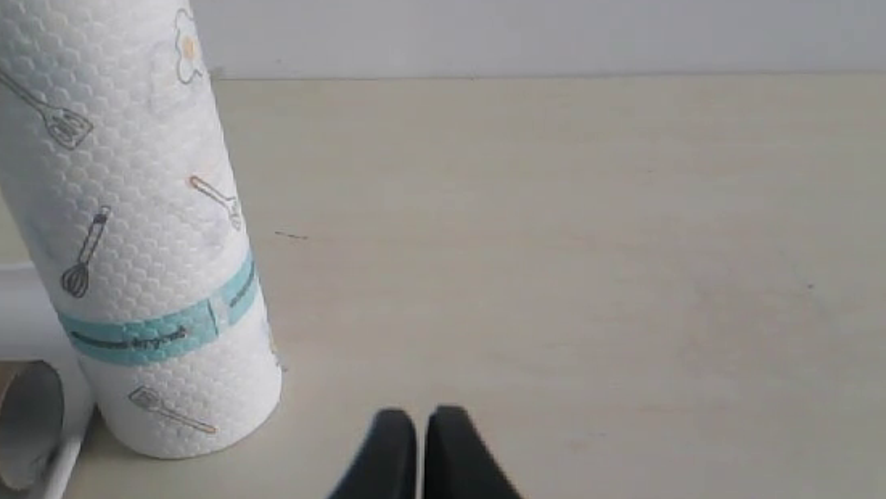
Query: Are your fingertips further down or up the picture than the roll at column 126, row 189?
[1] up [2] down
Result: 2
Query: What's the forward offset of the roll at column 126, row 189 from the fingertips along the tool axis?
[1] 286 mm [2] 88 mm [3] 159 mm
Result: 3
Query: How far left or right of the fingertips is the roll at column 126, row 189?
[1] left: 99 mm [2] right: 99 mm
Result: 1
